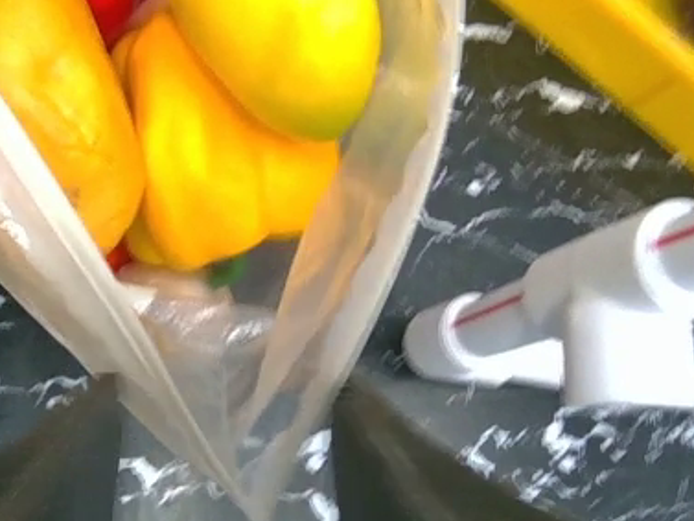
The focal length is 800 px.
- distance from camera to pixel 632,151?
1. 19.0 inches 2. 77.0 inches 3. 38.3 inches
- 1
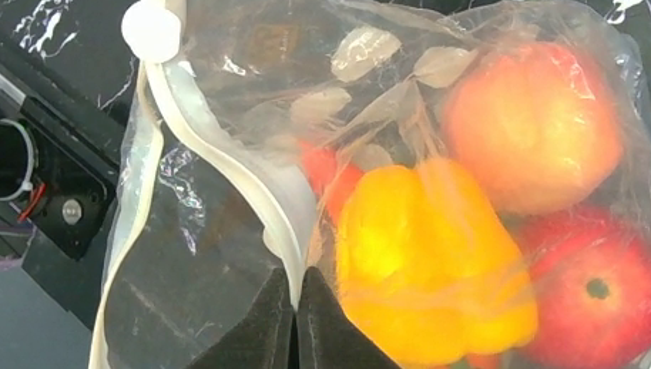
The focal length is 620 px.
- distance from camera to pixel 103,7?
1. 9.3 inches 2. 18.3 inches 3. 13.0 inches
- 2
